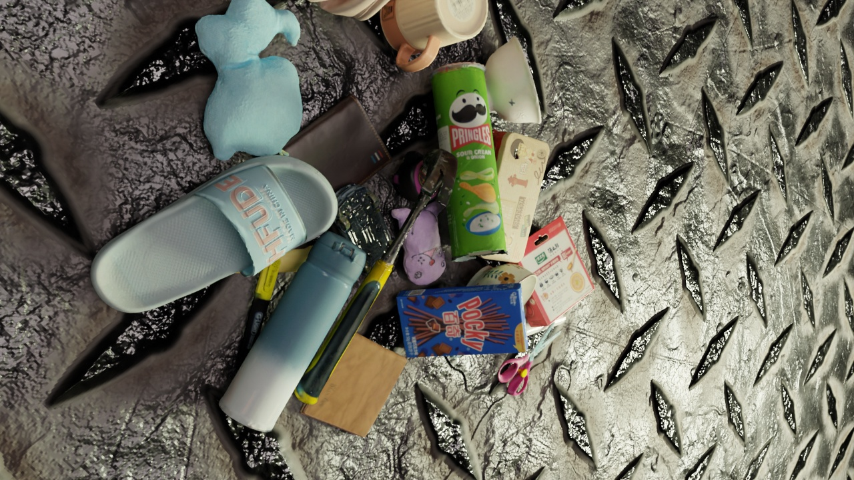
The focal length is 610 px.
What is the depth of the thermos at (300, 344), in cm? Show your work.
Edge pixels: (349, 241), (240, 424)
Actual size across the line of sight ≈ 23.1 cm
Apparent size = √((349 − 240)² + (424 − 241)²) = 213 px
Distance = focal length × actual size / apparent size = 610 × 23.1 / 213 = 66.2 cm
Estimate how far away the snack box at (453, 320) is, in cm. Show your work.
Edge pixels: (400, 324), (525, 317)
Actual size across the line of sight ≈ 15.7 cm
Apparent size = √((525 − 400)² + (324 − 317)²) = 125 px
Distance = focal length × actual size / apparent size = 610 × 15.7 / 125 = 76.6 cm
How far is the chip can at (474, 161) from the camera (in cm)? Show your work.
Edge pixels: (456, 63), (479, 256)
Actual size across the line of sight ≈ 24.0 cm
Apparent size = √((479 − 456)² + (256 − 63)²) = 194 px
Distance = focal length × actual size / apparent size = 610 × 24.0 / 194 = 75.5 cm
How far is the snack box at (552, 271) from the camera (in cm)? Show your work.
Edge pixels: (528, 237), (565, 313)
Actual size across the line of sight ≈ 12.5 cm
Apparent size = √((565 − 528)² + (313 − 237)²) = 85 px
Distance = focal length × actual size / apparent size = 610 × 12.5 / 85 = 89.7 cm
